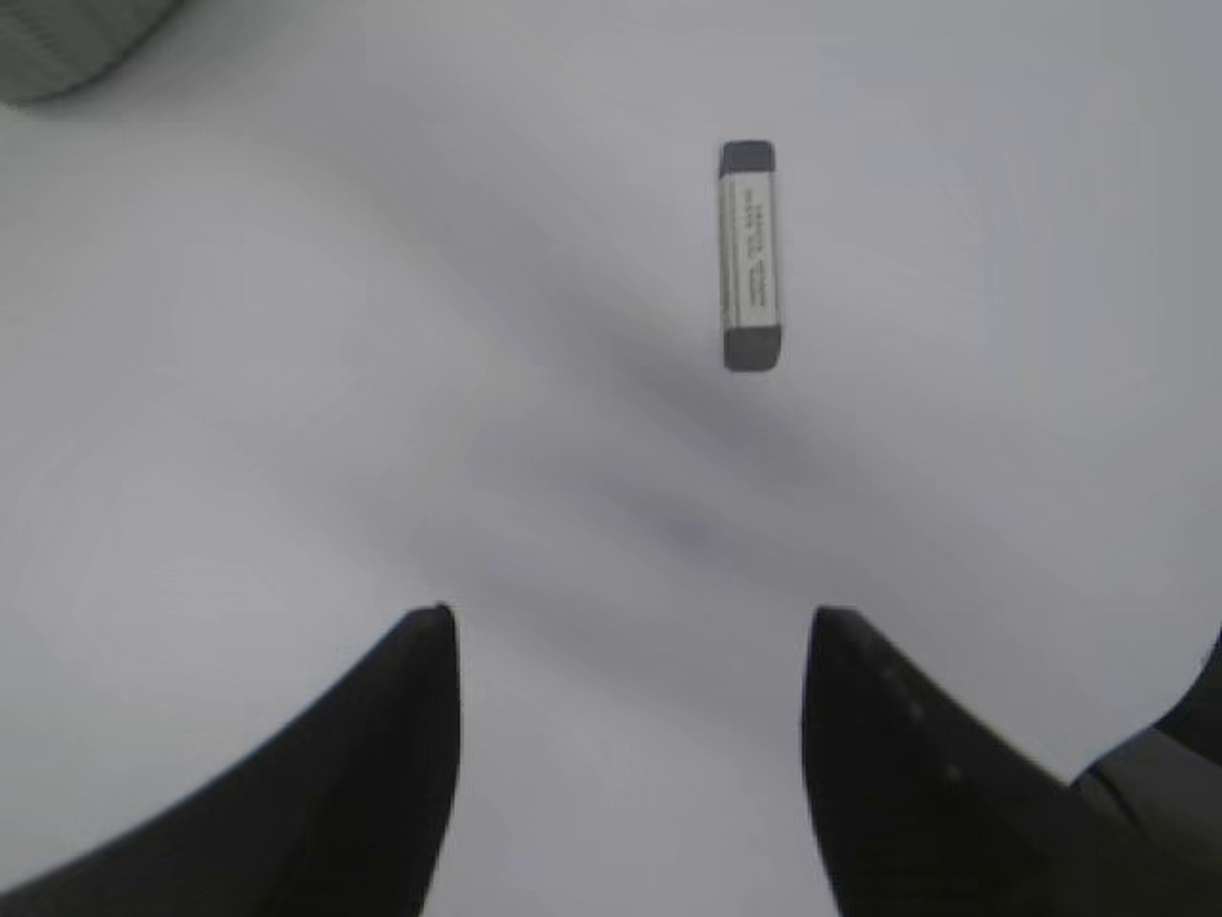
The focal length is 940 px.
Please, the length of the eraser? About 6.8 centimeters
distance camera the basket About 22.8 centimeters
Give your best guess for how wide the eraser is. About 1.6 centimeters
distance from camera to the eraser? About 27.2 centimeters
